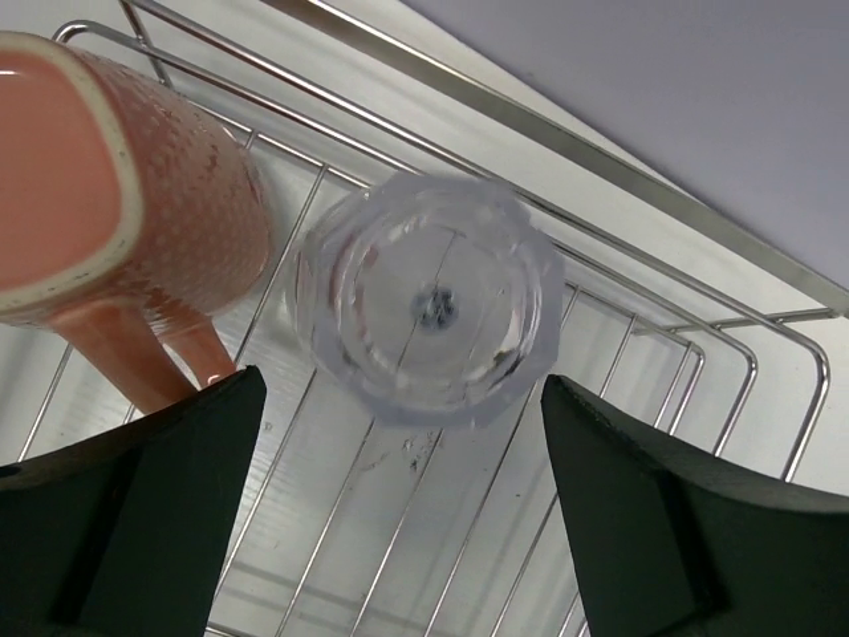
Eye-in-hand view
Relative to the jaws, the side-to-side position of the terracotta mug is two inches to the left.
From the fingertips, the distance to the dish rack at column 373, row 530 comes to five inches.
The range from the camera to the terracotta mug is four inches.
